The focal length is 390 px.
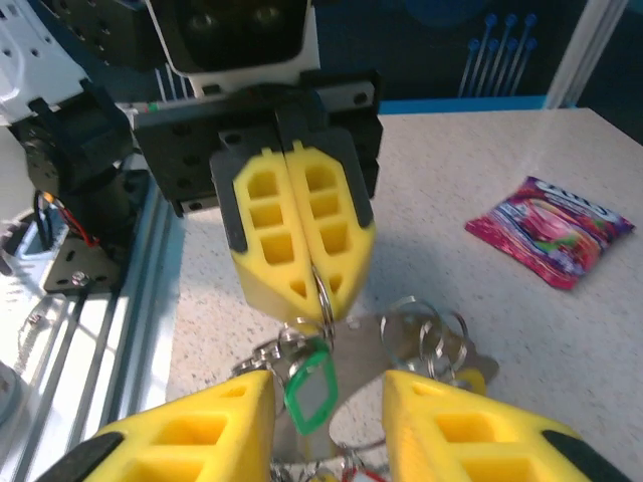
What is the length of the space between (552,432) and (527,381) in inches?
12.21

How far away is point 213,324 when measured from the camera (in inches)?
14.02

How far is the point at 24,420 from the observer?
0.289 metres

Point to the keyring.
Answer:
[324, 292]

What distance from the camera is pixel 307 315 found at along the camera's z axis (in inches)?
4.92

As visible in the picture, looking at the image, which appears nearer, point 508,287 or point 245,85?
point 245,85

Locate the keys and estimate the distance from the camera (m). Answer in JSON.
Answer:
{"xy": [307, 387], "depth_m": 0.122}

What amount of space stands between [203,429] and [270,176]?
90 mm

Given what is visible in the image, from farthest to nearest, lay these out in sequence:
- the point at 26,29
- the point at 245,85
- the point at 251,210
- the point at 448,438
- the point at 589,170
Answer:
the point at 589,170, the point at 26,29, the point at 245,85, the point at 251,210, the point at 448,438

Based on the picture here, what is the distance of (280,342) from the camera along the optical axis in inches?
4.93

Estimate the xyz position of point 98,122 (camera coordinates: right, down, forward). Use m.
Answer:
(-0.200, -0.110, 0.347)

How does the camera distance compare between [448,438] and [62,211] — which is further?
[62,211]

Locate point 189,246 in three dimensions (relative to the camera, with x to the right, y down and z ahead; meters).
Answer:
(-0.145, 0.002, 0.425)

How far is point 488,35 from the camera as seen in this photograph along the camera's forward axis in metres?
0.679

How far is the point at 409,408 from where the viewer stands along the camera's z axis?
0.234 ft

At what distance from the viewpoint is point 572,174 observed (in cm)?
56.1

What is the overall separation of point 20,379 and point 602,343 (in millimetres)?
501

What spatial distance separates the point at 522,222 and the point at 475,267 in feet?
0.256

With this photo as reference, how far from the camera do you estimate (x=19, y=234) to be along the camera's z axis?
0.429 meters
